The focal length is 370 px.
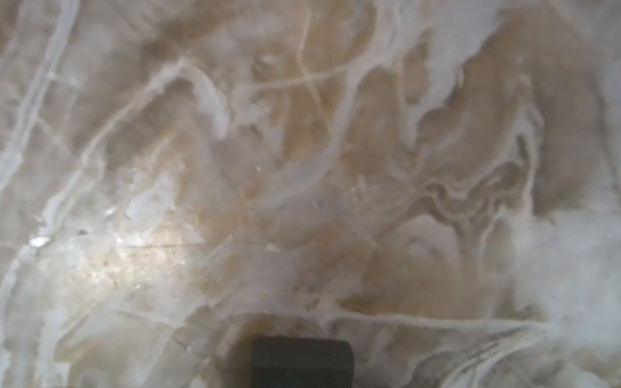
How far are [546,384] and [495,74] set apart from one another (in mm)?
80

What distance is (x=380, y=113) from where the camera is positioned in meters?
0.079

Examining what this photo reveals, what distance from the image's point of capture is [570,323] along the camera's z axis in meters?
0.096

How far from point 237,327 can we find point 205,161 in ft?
0.130

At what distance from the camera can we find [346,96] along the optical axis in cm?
7.8

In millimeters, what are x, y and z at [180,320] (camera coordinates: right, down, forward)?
(-32, 29, 90)

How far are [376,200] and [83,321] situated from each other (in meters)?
0.076

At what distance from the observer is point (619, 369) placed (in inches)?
3.98

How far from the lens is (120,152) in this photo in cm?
7.8

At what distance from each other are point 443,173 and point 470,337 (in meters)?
0.043

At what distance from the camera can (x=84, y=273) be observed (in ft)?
0.280

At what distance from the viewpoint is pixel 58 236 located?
8.3cm

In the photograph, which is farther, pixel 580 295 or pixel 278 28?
pixel 580 295

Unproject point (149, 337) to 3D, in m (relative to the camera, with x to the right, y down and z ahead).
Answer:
(-0.040, 0.034, 0.091)

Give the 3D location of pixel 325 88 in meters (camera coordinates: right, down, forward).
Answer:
(0.003, -0.020, 0.077)

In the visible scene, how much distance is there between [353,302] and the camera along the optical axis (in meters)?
0.091

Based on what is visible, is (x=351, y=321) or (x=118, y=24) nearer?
(x=118, y=24)

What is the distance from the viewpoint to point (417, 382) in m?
0.099

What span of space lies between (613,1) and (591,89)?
0.052ft

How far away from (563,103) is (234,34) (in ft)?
0.232
